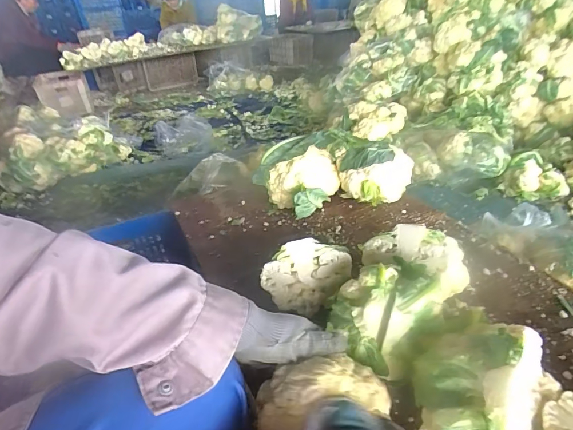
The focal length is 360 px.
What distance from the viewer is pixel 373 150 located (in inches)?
30.58

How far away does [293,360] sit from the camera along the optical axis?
383 mm

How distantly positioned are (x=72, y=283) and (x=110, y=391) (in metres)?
0.111

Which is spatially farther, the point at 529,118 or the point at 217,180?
the point at 529,118

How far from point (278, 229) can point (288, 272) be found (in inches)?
8.40

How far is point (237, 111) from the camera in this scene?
8.408ft

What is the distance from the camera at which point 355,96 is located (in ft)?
5.980

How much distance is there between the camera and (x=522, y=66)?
1.537 m

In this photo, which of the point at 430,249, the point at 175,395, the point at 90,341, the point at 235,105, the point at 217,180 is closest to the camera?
the point at 90,341

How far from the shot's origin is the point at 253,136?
7.105 ft

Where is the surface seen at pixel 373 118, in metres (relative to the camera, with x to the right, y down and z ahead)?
(0.342, -0.380, 1.416)

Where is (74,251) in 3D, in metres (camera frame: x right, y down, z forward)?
(-0.176, 0.030, 0.298)

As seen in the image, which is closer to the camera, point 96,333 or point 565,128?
point 96,333

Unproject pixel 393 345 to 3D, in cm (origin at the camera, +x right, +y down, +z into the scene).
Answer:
(12.6, 15.3, 42.2)

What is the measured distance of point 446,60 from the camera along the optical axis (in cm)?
157.3

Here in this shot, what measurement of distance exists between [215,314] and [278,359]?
0.087m

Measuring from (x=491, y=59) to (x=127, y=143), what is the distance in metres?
1.866

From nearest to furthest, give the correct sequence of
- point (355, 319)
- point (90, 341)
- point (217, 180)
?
1. point (90, 341)
2. point (355, 319)
3. point (217, 180)

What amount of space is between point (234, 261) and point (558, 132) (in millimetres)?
1504

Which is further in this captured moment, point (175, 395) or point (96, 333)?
point (175, 395)

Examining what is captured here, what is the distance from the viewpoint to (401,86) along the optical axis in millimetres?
1692

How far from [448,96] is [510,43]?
1.136ft

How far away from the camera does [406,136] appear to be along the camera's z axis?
4.635ft
